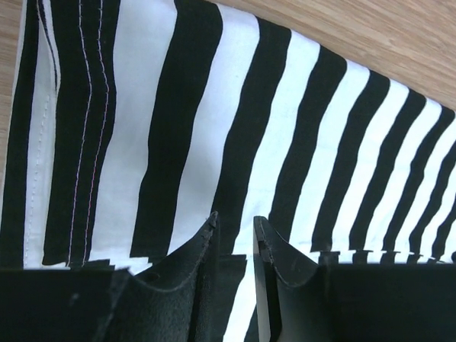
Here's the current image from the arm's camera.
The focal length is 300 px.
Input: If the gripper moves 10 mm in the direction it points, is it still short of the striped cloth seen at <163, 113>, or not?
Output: yes
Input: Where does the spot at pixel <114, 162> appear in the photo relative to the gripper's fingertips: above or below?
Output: above
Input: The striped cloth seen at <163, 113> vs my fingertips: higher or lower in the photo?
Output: higher
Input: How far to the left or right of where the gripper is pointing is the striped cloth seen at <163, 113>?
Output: 0.032 m to the left
